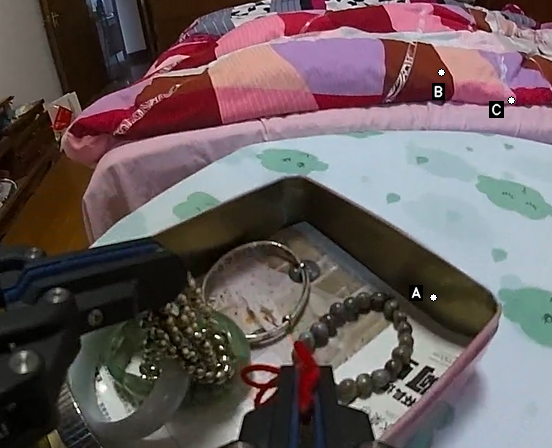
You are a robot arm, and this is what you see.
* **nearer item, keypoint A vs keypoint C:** Keypoint A
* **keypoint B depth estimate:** 82.5 centimetres
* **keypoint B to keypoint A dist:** 83.7 centimetres
